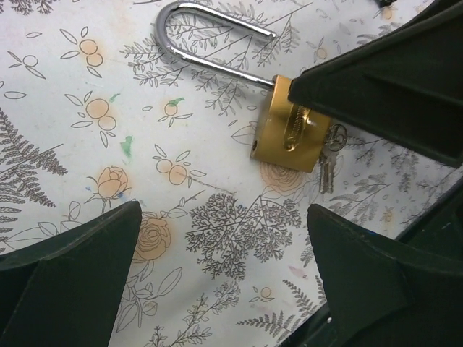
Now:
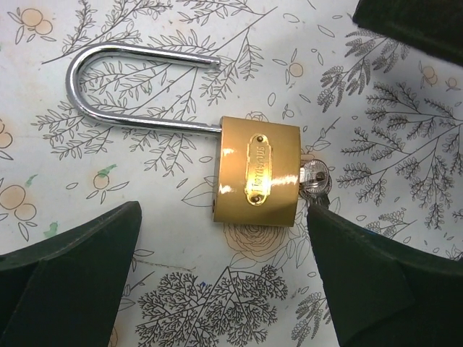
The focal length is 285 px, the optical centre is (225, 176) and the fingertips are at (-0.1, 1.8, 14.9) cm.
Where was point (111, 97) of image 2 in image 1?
[185, 43]
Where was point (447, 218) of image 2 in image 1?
[412, 186]
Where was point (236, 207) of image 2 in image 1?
[273, 150]
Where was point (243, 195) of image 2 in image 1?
[280, 142]
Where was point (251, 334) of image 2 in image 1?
[272, 252]
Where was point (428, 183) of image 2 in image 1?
[402, 158]
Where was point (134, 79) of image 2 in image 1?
[204, 33]
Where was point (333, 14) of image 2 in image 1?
[351, 17]
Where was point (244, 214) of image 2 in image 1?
[278, 157]
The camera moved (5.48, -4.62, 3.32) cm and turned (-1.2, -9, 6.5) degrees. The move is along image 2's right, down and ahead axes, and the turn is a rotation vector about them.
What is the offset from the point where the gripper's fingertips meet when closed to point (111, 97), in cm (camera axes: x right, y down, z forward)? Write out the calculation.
Same point in image 1: (185, 43)
Lens distortion: small
Without the rotation = (185, 43) rotated by (1.2, 9, -6.5) degrees = (215, 40)
Shift in x = 215 - 111 = 104 px
Pixels from centre = 215 - 225 = -10 px
Depth = (focal length · move right - pixels from centre · move ahead) / shift = (285 · 5.48 - (-10) · 3.32) / 104 = (1561.8 - (-33.2)) / 104 = 1595 / 104 = 15.3 cm
Right of the camera = (x - centre x) · depth / focal length = (111 - 225) · 15.3 / 285 = -6.1 cm
Down from the camera = (y - centre y) · depth / focal length = (97 - 176) · 15.3 / 285 = -4.2 cm
Offset = (right, down, depth) - fingertips = (-6.1, -4.2, 15.3) - (-0.1, 1.8, 14.9) = (-6.0, -6.0, 0.4) cm
If I closed now, would that point be between the fingertips? no
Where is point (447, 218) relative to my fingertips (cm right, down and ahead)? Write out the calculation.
Same point in image 1: (412, 186)
Lens distortion: small
Without the rotation = (412, 186) rotated by (1.2, 9, -6.5) degrees = (484, 154)
Shift in y = 154 - 218 = -64 px
Pixels from centre = 154 - 176 = -22 px
Depth = (focal length · move down - pixels from centre · move ahead) / shift = (285 · (-4.62) - (-22) · 3.32) / (-64) = (-1316.7 - (-73.04)) / (-64) = -1243.66 / (-64) = 19.4 cm
Right of the camera ≈ 15.3 cm
Down from the camera ≈ 3.0 cm
Offset = (right, down, depth) - fingertips = (15.3, 3.0, 19.4) - (-0.1, 1.8, 14.9) = (15.4, 1.2, 4.5) cm
If I closed now, would that point be between the fingertips? no
